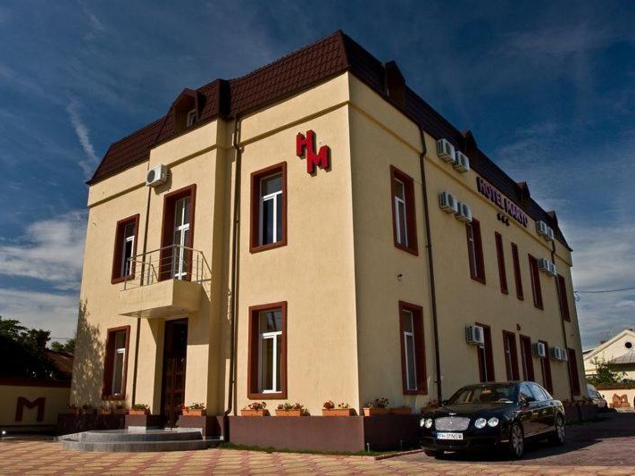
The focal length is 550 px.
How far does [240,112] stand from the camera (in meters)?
14.0

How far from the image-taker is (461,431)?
891 cm

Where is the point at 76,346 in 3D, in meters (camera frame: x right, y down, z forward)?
(-7.32, 3.28, 16.66)

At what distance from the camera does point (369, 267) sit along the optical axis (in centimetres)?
1136

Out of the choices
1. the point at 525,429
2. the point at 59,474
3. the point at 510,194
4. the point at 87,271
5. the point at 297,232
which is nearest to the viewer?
the point at 59,474

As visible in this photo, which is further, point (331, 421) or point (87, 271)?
point (87, 271)

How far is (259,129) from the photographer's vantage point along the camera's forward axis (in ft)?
44.4

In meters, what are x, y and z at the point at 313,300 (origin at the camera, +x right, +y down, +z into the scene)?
(-0.07, 1.31, 11.42)

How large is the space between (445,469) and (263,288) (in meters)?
5.85

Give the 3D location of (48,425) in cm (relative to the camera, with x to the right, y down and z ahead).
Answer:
(-853, 595, 1742)

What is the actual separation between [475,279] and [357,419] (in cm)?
759

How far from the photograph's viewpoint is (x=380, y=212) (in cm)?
1230

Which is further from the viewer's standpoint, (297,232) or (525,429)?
(297,232)

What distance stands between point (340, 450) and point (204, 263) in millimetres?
5636

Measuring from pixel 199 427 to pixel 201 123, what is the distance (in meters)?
7.61

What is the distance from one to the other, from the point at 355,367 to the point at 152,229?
25.3 feet

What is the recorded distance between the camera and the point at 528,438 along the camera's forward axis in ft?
31.5

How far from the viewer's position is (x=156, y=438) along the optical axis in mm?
11090

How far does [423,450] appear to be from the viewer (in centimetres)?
1017

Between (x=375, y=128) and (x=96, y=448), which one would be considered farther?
(x=375, y=128)

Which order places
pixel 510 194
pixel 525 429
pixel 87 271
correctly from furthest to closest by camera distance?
pixel 510 194 > pixel 87 271 > pixel 525 429

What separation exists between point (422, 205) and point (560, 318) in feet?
43.3

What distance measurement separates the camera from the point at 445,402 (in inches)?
419
